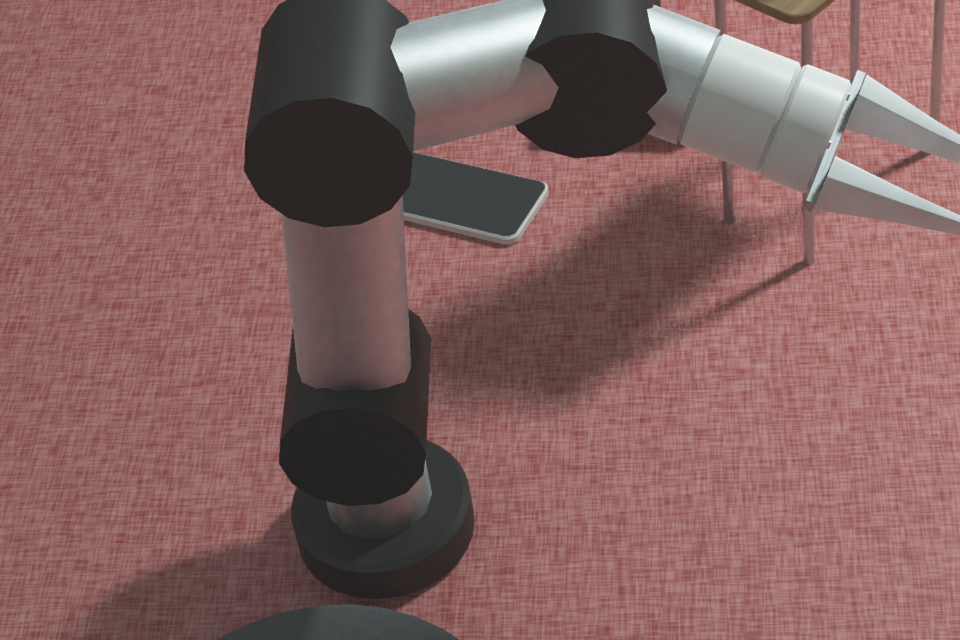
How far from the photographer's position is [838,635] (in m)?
1.311

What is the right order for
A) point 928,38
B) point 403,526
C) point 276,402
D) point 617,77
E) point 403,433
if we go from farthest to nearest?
point 928,38
point 276,402
point 403,526
point 403,433
point 617,77

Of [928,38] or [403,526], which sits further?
[928,38]

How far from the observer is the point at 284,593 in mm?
1384

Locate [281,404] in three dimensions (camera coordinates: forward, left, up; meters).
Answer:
(1.506, 0.141, -0.060)

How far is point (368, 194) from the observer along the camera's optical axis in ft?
3.729

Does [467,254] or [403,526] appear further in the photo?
[467,254]

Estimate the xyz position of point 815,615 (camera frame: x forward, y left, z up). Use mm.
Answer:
(1323, -209, -184)

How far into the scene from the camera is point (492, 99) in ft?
3.821

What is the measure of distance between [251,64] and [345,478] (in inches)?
23.38

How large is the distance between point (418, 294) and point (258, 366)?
0.429ft

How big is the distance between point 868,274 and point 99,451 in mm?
563

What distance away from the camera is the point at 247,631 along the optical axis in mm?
1340

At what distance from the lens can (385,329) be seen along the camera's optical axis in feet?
4.070

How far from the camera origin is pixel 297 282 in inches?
48.10

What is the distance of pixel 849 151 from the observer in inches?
64.07

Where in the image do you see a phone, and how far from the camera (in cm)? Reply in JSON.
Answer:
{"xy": [471, 199], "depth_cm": 162.6}

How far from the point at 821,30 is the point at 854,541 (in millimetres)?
535
